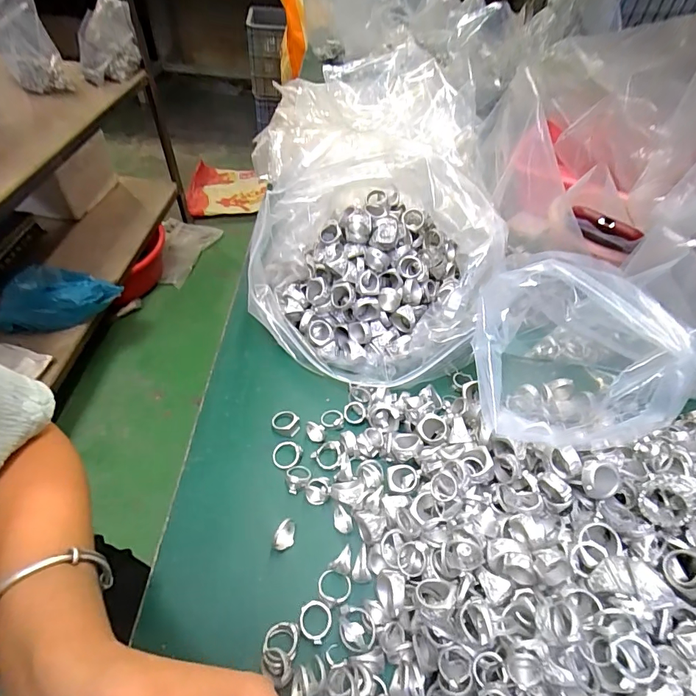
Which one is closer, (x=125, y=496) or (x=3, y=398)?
(x=3, y=398)

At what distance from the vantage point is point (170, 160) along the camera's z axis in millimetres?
1888

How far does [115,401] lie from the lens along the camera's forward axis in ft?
3.94

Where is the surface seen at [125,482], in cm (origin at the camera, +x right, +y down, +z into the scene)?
(-55.6, 33.5, 105.1)

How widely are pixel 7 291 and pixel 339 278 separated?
105.7 centimetres

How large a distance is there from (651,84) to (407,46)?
0.35 metres

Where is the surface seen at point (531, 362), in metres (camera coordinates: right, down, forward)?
(0.202, 0.016, 0.464)

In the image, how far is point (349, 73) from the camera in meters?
0.70

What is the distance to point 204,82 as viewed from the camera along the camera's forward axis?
230.7cm

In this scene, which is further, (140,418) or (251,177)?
(251,177)

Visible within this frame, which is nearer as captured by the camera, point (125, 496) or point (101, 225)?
point (125, 496)

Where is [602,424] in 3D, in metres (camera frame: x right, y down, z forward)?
(0.167, 0.050, 0.276)

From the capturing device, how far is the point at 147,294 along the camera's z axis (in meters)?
1.47

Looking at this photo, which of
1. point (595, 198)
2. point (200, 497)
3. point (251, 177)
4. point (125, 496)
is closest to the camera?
point (200, 497)

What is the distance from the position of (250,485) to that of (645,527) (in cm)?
28.6

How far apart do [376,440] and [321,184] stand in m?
0.25

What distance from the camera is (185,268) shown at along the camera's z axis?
155.3cm

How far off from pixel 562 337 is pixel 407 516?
0.914ft

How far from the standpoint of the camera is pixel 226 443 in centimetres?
37.4

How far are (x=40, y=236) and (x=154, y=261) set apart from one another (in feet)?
1.14

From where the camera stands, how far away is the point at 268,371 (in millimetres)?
429

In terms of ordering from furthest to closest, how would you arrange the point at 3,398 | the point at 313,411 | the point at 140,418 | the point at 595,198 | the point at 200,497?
the point at 140,418
the point at 595,198
the point at 313,411
the point at 200,497
the point at 3,398

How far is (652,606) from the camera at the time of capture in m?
0.23
